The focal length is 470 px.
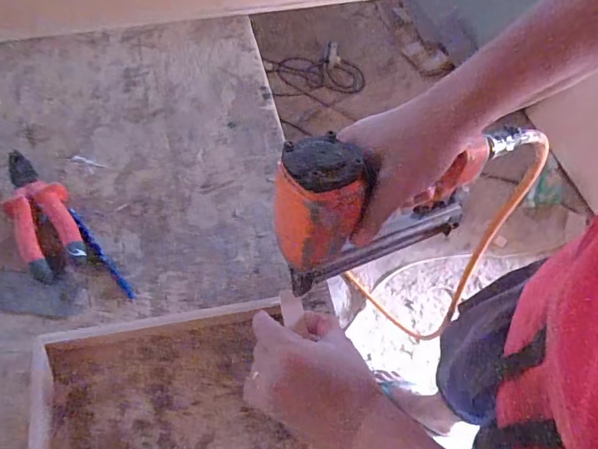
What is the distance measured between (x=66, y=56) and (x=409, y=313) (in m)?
1.070

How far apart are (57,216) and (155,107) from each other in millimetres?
192

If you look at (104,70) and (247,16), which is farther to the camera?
(247,16)

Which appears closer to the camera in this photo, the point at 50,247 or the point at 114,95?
the point at 50,247

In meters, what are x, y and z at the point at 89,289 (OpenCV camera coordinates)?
(-0.217, 0.068, 0.484)

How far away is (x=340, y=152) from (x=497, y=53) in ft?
1.961

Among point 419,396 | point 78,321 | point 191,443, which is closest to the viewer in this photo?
point 191,443

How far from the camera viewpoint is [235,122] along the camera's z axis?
610 mm

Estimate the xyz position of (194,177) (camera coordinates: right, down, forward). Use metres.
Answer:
(-0.127, -0.057, 0.564)

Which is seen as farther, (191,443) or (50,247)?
(50,247)

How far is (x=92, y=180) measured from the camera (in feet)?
1.783

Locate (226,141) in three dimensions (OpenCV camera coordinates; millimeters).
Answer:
(-93, -107, 596)

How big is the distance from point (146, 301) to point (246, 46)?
403 millimetres

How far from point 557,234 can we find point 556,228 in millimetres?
20

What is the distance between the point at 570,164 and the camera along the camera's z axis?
153.6 centimetres

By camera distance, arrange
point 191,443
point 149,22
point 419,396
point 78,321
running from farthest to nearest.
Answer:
point 419,396, point 149,22, point 78,321, point 191,443

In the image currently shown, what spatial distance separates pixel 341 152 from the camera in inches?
13.50

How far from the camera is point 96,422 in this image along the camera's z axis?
16.65 inches

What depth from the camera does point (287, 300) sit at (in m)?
0.467

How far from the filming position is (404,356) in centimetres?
127.5

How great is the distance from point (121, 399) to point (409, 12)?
0.733 m

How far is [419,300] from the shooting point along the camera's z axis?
136.4cm

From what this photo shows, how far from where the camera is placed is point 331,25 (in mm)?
772
